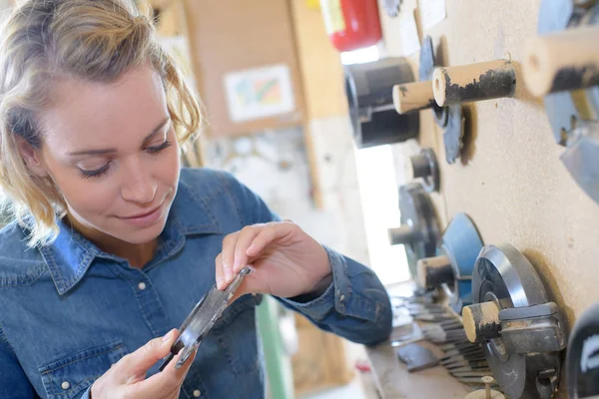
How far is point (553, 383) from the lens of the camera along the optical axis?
505 millimetres

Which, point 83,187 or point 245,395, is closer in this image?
point 83,187

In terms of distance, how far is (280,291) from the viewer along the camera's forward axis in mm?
732

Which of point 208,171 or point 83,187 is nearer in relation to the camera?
point 83,187

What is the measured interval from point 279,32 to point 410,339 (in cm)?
163

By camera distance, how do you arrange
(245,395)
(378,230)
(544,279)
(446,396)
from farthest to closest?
1. (378,230)
2. (245,395)
3. (446,396)
4. (544,279)

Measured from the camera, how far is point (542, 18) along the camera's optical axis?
422 mm

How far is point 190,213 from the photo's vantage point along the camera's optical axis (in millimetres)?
849

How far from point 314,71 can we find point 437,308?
1.49m

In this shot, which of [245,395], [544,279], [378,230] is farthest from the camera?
[378,230]

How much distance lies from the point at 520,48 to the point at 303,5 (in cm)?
174

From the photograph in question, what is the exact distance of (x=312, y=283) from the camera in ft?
2.45

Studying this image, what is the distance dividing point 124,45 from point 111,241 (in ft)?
1.00

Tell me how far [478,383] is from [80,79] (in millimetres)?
591

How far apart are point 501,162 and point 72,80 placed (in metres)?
0.50

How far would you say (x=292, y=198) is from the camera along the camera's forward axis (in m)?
2.34

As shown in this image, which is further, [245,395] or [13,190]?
[245,395]

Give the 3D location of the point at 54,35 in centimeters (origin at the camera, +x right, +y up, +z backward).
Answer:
(-29, 19, -61)

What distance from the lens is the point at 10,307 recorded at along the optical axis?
0.69m

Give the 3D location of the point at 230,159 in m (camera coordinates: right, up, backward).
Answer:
(-0.31, 0.18, -2.29)

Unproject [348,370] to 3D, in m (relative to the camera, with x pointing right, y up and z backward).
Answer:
(0.23, -0.78, -2.36)

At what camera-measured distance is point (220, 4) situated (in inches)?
82.3

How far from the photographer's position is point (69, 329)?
2.34ft
